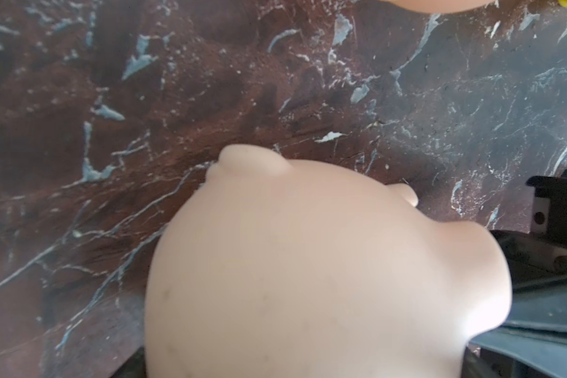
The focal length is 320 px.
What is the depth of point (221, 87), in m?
0.14
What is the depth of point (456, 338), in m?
0.08
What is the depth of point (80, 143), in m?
0.12
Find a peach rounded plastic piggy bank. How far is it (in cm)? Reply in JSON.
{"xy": [321, 299], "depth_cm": 7.1}
